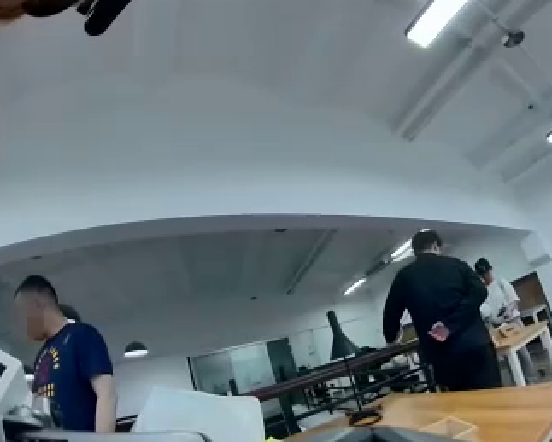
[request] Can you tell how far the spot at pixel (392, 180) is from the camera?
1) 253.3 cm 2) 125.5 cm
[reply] 1
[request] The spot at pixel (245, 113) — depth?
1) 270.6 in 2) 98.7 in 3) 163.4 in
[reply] 2
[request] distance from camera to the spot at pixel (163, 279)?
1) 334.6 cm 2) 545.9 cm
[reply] 2
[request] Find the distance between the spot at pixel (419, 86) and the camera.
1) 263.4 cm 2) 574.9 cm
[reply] 1
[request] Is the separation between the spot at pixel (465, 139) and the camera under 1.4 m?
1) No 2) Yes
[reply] 1
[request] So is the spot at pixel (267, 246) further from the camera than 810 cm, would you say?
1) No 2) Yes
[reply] 1
